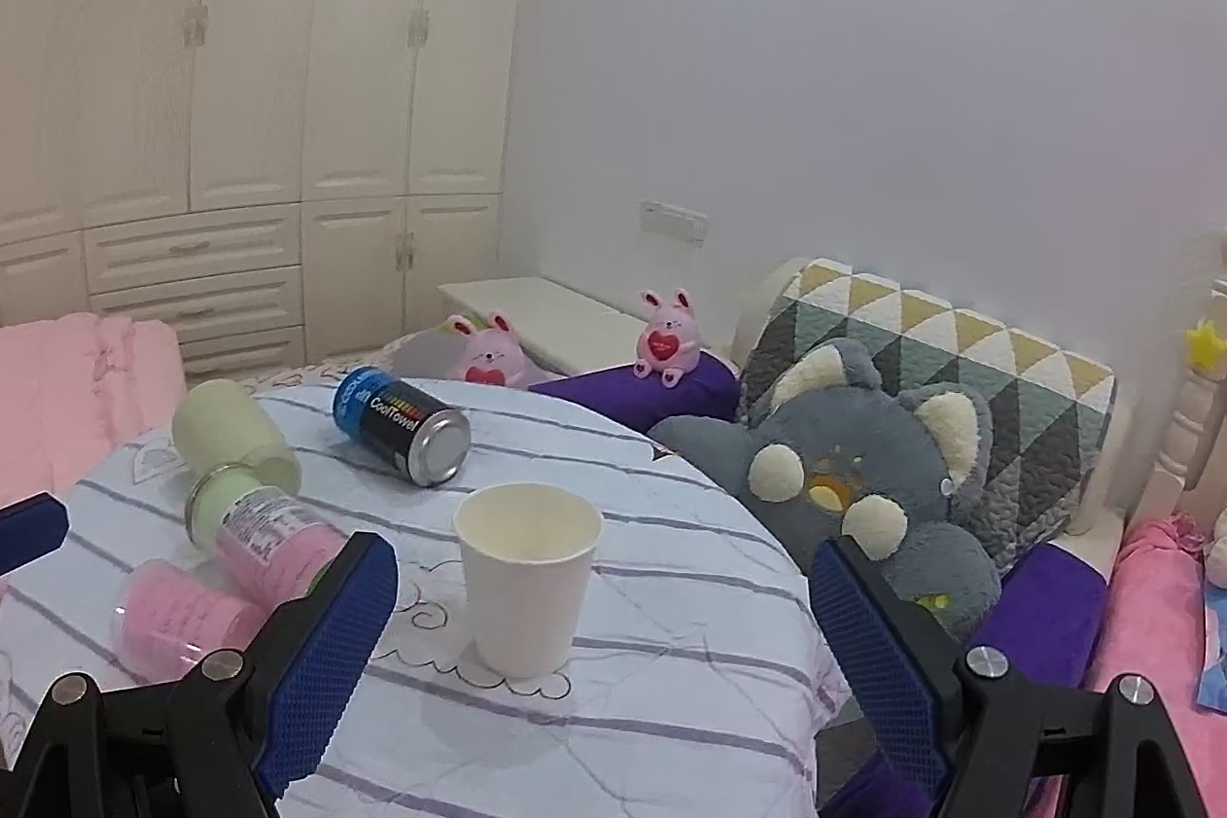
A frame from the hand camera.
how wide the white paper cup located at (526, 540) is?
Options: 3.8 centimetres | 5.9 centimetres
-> 5.9 centimetres
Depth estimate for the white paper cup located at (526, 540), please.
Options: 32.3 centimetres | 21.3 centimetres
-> 32.3 centimetres
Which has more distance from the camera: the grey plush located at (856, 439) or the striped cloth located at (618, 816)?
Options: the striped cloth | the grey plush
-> the grey plush
